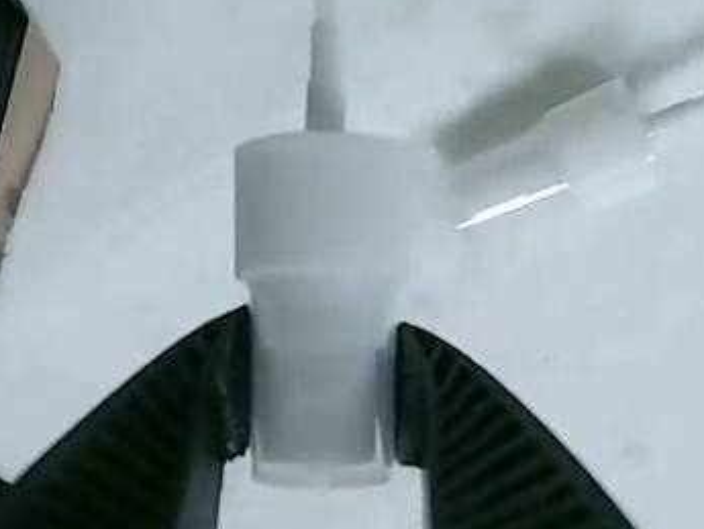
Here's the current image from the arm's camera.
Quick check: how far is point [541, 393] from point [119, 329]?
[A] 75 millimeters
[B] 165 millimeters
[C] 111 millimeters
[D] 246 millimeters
C
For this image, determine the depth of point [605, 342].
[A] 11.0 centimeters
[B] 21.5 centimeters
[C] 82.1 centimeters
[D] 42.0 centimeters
B
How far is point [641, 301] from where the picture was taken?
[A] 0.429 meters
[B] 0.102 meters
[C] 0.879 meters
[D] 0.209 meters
D
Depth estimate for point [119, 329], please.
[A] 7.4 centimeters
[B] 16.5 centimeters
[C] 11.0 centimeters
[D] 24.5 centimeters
D
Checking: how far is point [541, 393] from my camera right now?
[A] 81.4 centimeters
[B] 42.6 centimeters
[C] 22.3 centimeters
C
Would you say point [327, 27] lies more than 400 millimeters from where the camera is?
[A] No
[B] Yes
A
